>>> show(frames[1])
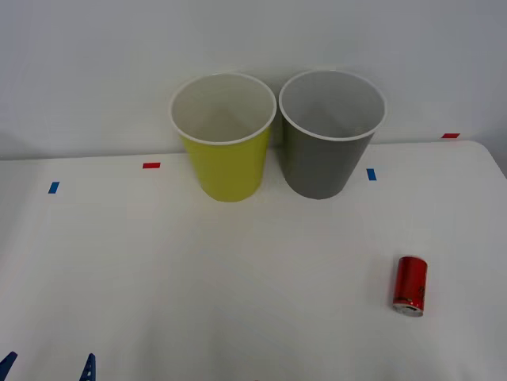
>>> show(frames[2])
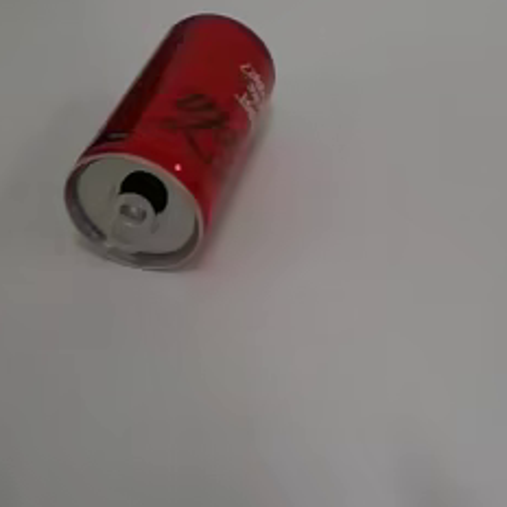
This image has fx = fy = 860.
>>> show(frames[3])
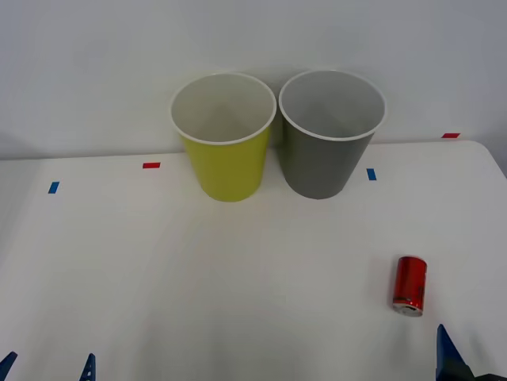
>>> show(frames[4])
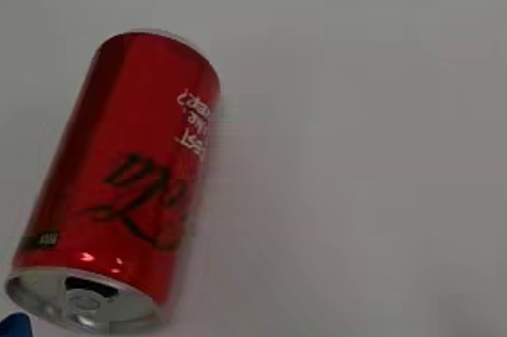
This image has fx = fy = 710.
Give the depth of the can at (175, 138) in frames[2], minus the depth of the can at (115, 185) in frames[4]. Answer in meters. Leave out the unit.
0.069
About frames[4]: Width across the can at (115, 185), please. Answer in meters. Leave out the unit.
0.052
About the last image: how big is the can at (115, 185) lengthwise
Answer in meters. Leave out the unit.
0.113
